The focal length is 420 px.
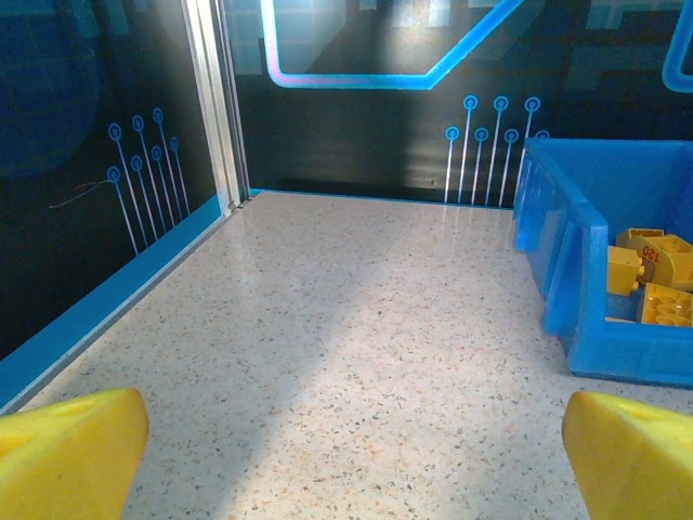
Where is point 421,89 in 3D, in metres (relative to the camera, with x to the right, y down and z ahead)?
(0.096, -0.216, 0.535)

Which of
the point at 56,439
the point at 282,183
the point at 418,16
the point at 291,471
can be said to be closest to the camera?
the point at 56,439

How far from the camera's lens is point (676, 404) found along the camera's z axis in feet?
0.904

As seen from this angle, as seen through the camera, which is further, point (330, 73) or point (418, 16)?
point (330, 73)

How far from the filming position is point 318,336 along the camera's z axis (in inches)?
13.51

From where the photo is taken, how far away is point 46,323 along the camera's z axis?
0.376 m

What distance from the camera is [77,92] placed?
38.1 cm

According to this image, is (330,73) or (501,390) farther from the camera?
(330,73)

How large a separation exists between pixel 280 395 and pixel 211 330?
97 millimetres

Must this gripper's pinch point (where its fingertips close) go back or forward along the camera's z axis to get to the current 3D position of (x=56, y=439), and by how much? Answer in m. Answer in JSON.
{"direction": "back", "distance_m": 0.025}

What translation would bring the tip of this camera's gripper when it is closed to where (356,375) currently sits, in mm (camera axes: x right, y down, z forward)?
(6, 50, 213)

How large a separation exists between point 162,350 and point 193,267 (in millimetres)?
127

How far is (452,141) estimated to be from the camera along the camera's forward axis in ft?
1.826

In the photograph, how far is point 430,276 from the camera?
1.364 feet

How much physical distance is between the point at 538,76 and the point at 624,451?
0.524 metres

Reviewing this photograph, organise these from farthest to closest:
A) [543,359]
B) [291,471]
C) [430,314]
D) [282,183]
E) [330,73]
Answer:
[282,183], [330,73], [430,314], [543,359], [291,471]

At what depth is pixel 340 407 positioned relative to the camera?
0.923 feet

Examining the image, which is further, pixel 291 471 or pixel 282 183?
pixel 282 183

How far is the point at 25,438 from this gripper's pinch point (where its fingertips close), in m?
0.060

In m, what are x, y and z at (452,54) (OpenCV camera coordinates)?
(0.128, -0.248, 0.508)

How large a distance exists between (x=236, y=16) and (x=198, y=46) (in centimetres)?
6.7

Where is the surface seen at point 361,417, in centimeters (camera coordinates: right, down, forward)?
(1.0, 10.3, 27.4)

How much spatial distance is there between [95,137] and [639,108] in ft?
1.951

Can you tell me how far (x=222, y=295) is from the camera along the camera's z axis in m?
0.397

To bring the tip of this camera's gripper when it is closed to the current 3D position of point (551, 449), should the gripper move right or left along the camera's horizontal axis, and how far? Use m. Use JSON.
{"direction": "right", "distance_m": 0.122}

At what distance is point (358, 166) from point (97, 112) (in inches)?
12.87

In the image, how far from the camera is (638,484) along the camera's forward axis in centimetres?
7.0
